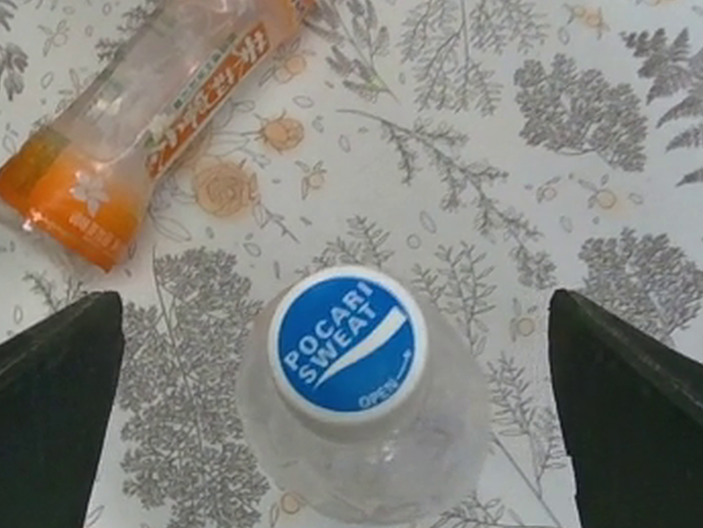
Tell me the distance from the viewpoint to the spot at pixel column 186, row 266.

37.0 centimetres

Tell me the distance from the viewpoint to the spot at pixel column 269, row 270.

36.8 centimetres

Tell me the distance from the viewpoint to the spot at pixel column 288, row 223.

37.4 centimetres

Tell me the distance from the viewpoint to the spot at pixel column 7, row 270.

37.4 centimetres

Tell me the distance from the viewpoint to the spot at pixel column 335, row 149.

38.3 centimetres

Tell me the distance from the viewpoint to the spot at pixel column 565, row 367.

14.0 centimetres

